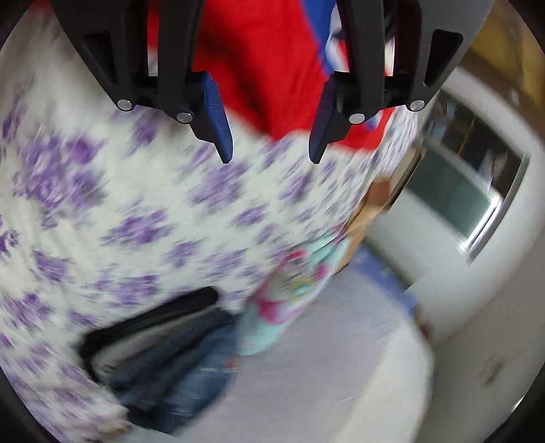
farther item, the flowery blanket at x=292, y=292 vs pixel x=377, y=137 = flowery blanket at x=292, y=292
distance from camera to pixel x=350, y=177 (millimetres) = 502
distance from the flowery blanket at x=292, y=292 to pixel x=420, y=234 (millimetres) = 1620
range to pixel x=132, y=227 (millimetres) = 151
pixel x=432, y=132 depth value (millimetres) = 1390
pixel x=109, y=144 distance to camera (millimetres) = 99
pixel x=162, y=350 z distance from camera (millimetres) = 205
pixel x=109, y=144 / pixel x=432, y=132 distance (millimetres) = 2142
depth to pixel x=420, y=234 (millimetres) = 1487
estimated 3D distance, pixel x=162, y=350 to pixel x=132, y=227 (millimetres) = 179
